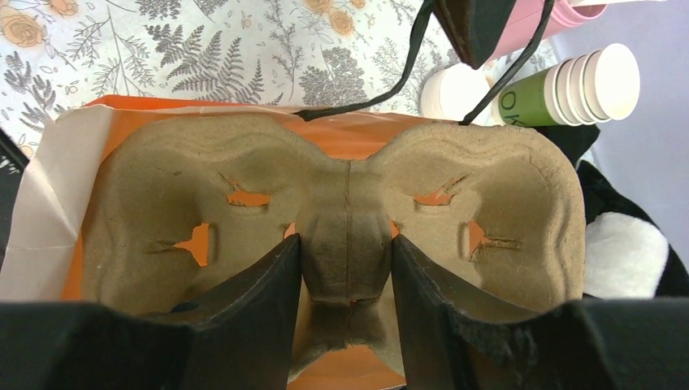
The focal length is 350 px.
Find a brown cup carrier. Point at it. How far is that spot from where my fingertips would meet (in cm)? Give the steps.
Where the fingertips would meet: pixel (345, 242), depth ≈ 14.9 cm
Brown cup carrier: pixel (188, 160), depth ≈ 14.0 cm
Forward = object depth − fingertip depth = 14.0 − 14.9 = -0.9 cm
Right of the fingertips ≈ -6.3 cm
Down from the fingertips ≈ -3.4 cm
Straight-line distance = √(forward² + right² + down²) = √((-0.9)² + (-6.3)² + (-3.4)²) = 7.2 cm
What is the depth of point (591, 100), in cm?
40.7
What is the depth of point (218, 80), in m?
0.369
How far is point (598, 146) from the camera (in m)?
0.683
